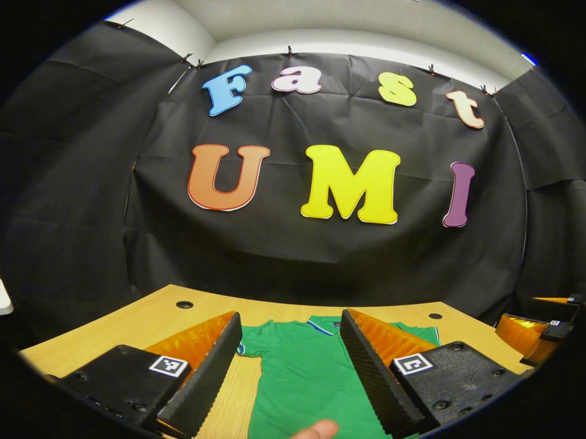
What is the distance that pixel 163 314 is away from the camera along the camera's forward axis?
379 mm

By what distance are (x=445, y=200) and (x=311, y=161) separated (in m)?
0.560

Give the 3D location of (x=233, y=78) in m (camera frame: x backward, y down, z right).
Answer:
(-0.651, -0.741, -0.277)

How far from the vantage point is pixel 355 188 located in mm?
637

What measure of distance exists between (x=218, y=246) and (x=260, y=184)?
11.50 inches

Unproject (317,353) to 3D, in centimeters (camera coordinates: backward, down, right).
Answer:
(-32.4, 32.7, 5.2)

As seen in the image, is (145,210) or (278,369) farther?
(145,210)

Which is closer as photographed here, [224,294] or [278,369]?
[278,369]

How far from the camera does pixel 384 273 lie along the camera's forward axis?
64.7 cm

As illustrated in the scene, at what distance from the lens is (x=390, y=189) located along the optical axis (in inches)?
24.86

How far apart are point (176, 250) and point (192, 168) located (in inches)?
14.46

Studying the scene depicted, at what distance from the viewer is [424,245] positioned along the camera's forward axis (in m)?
0.633

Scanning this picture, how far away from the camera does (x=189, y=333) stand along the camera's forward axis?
3.29 inches

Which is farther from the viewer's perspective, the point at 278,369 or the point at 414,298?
the point at 414,298

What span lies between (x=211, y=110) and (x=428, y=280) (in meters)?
1.227

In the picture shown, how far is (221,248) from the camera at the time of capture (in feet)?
2.174

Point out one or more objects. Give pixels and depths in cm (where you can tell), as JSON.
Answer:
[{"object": "wooden table", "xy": [148, 324], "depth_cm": 30.9}, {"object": "green polo shirt", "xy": [300, 375]}]

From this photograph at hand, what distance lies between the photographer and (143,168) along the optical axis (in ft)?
1.969
